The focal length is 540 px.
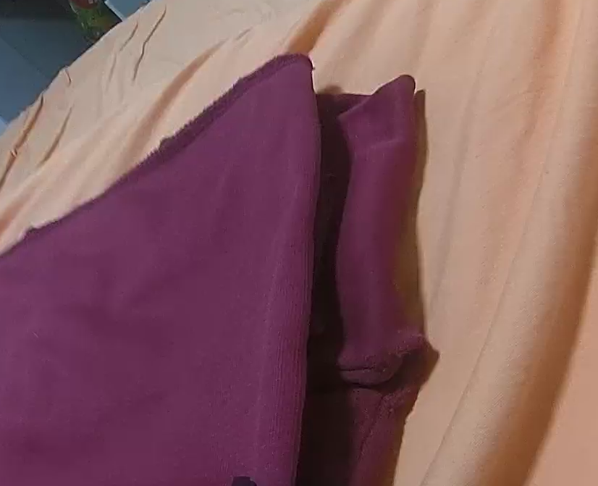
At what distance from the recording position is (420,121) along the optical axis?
0.764ft

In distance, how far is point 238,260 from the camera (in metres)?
0.205

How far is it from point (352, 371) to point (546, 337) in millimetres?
65

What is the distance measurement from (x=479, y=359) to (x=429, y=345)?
1.00 inches

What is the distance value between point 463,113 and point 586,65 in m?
0.057

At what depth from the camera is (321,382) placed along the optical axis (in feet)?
0.582

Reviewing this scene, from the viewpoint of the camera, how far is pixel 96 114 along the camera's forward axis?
97.9 cm

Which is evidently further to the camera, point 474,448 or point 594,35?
point 594,35

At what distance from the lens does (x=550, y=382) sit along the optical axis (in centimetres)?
13.4

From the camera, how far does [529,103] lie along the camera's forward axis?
198 mm

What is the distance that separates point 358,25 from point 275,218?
0.156 m

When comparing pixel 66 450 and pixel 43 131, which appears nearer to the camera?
pixel 66 450

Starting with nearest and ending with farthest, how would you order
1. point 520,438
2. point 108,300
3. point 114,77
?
1. point 520,438
2. point 108,300
3. point 114,77

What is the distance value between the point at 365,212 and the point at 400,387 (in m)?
0.072

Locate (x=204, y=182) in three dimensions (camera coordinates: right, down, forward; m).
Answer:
(-0.043, -0.029, 0.248)

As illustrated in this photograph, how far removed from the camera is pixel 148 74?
93.8cm

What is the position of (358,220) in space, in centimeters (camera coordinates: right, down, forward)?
(2.2, -0.9, 20.9)

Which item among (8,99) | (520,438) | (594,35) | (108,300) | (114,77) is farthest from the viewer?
(8,99)

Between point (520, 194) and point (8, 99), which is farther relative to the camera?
point (8, 99)

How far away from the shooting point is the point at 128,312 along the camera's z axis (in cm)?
23.3

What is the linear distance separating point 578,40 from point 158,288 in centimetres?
20.5

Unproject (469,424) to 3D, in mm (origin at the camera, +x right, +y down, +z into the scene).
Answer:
(47, 47, 137)

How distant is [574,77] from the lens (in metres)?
0.182
